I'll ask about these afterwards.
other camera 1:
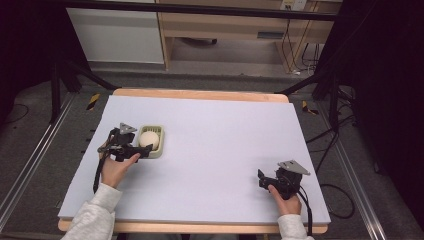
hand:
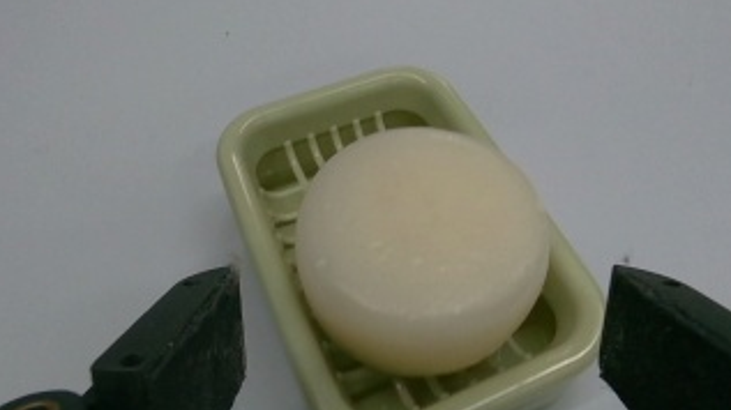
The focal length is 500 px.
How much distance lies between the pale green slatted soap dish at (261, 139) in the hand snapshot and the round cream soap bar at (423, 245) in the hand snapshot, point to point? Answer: Roughly 77 mm in a straight line.
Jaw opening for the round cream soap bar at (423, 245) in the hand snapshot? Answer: Roughly 67 mm.
